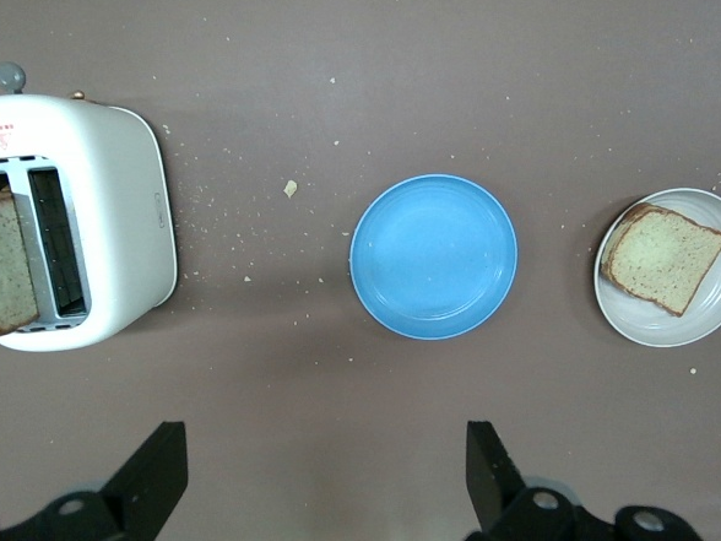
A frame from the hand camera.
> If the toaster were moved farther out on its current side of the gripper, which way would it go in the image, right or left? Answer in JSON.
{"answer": "left"}
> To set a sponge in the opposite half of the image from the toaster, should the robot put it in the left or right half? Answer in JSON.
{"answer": "right"}
